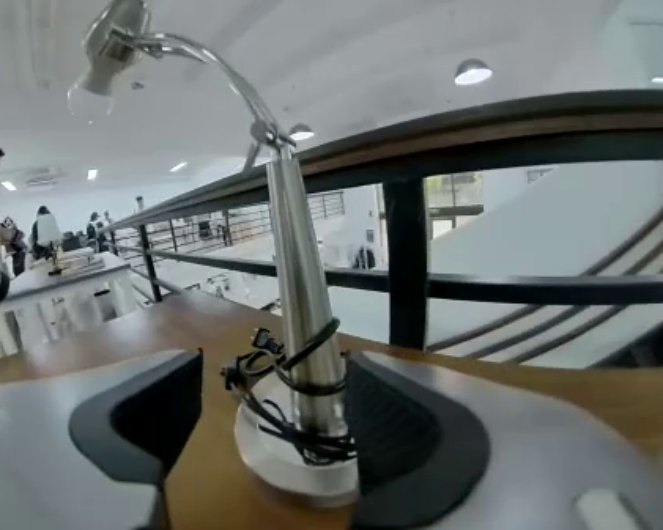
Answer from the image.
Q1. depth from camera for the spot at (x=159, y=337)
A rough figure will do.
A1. 35cm.

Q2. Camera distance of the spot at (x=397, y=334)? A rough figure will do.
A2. 40cm.

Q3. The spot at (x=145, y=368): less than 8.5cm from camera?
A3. Yep.

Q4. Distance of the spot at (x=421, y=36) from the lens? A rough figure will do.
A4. 293cm.

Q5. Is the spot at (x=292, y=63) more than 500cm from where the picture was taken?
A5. Nope.

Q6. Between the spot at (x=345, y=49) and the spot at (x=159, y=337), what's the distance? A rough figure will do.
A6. 484cm.

